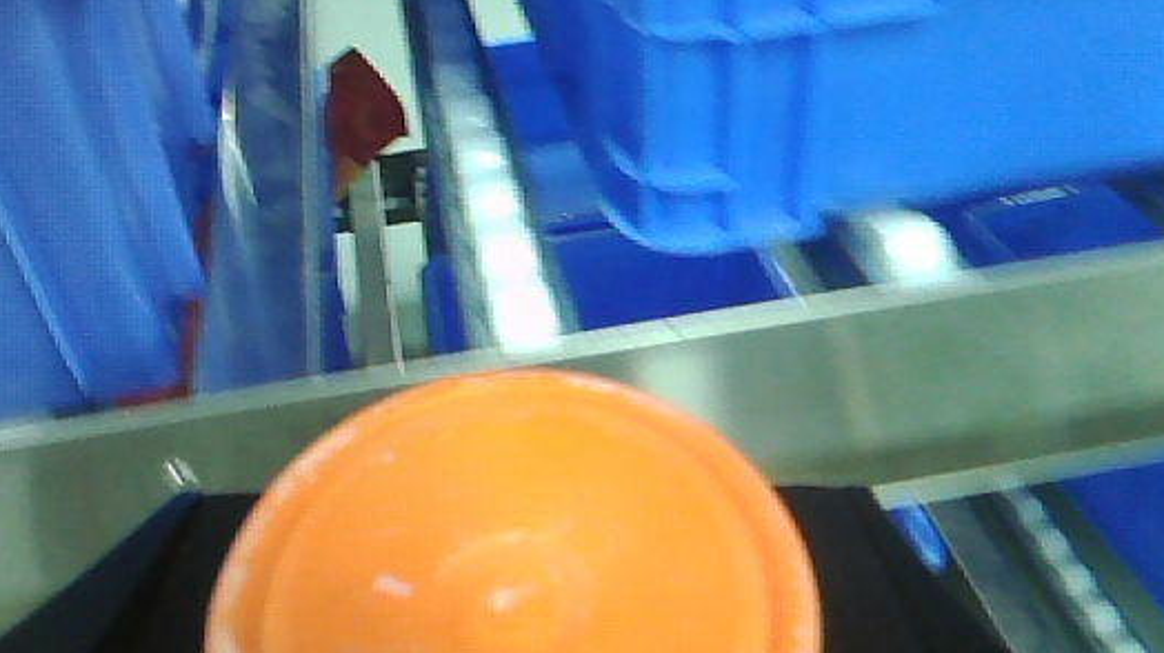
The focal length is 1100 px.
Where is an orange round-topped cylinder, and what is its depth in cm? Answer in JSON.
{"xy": [518, 603], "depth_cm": 8.4}
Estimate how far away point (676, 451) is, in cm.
9.7
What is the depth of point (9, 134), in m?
0.292
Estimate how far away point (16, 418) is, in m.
0.346
